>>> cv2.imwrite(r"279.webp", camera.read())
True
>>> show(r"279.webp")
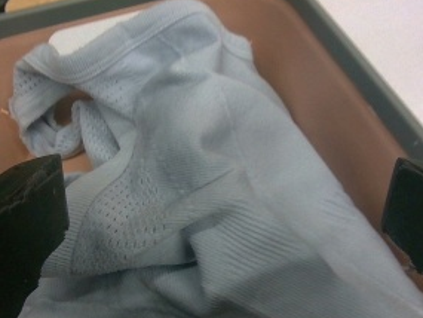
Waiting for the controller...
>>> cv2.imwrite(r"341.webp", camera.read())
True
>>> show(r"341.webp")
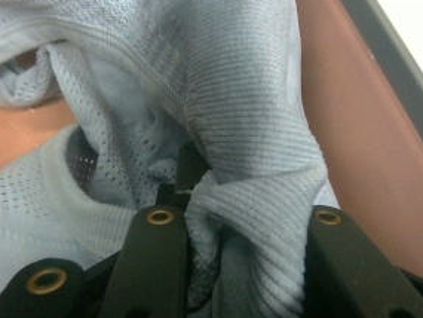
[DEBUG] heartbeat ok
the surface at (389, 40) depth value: 12.8 centimetres
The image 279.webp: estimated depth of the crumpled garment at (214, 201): 10.1 centimetres
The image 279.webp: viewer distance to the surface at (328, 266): 10.6 centimetres
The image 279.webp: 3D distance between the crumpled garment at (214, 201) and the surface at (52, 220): 4.6 centimetres
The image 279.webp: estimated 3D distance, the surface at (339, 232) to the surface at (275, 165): 4.0 centimetres
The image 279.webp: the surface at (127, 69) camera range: 16.0 centimetres
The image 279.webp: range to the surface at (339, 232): 14.1 centimetres
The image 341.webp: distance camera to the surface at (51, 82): 16.5 centimetres
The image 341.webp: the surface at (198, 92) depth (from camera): 8.3 centimetres
